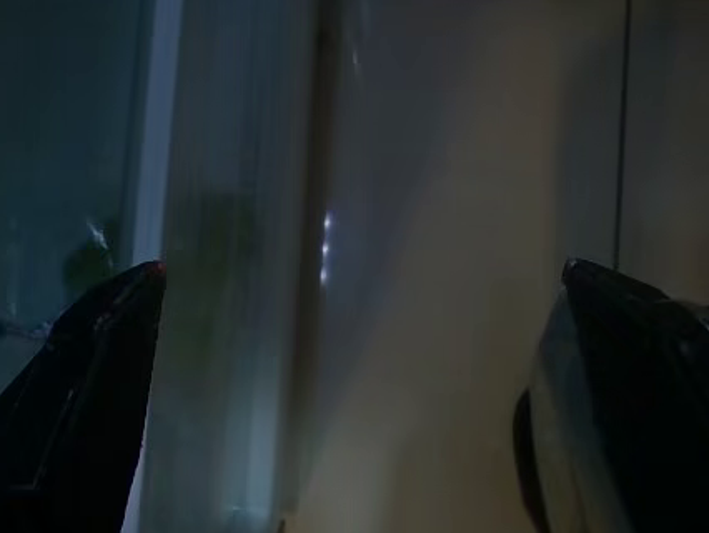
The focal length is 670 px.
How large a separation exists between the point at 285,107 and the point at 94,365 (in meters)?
0.397

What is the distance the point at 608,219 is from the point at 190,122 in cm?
38.9

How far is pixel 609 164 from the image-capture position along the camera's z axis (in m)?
0.546

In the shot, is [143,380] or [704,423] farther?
[143,380]

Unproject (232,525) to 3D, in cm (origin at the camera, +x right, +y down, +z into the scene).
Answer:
(-8.4, 17.6, 46.1)

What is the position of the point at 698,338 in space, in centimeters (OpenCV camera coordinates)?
(4.2, 0.9, 8.3)

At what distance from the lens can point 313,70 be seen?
0.519 metres

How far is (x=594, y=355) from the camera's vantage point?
10.2 cm

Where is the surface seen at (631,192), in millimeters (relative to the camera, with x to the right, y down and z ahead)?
(225, -61, 547)

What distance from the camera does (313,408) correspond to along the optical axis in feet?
1.748

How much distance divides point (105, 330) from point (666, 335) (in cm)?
7.1

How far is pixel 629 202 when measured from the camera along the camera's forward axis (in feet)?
1.793

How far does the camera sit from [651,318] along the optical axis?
88 mm

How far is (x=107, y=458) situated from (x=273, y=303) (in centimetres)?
39.6

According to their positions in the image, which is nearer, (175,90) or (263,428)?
(175,90)

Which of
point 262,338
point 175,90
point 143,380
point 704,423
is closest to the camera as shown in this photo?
point 704,423

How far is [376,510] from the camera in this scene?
532 millimetres

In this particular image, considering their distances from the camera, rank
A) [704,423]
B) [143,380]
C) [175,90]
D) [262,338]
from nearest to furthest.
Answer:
1. [704,423]
2. [143,380]
3. [175,90]
4. [262,338]

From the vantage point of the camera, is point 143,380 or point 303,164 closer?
point 143,380

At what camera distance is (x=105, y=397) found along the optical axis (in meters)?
0.082

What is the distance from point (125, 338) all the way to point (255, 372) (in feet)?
1.260

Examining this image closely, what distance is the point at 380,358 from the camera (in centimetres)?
53.4

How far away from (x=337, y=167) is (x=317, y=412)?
19.5 centimetres
